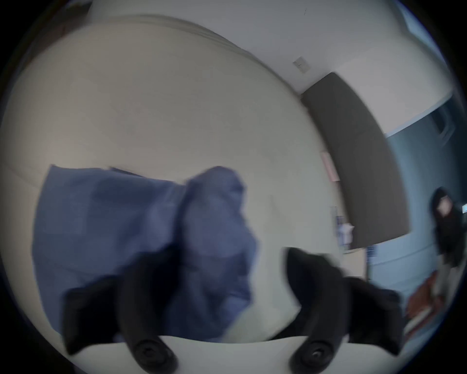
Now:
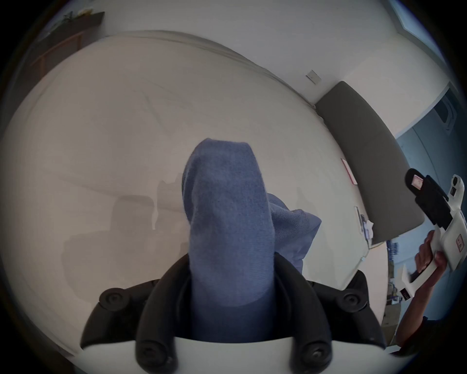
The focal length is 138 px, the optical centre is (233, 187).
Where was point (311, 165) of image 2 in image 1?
[267, 145]
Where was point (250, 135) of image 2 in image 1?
[159, 97]
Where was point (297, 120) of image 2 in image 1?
[265, 96]
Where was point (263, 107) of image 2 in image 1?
[211, 74]
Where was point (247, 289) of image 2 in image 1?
moved
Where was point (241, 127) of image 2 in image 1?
[151, 89]
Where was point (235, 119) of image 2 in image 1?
[148, 82]
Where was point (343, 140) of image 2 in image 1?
[327, 133]
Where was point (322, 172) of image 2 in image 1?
[285, 158]
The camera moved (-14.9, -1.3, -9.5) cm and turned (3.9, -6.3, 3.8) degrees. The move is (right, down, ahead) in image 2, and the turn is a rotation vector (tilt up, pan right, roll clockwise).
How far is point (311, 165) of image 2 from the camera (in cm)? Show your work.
Same point in image 1: (267, 145)
Lens distortion: too large to triangulate
Estimated depth ≈ 40.5 cm
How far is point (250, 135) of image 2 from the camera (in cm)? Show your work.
Same point in image 1: (159, 97)
Lens distortion: too large to triangulate
Estimated depth ≈ 29.5 cm
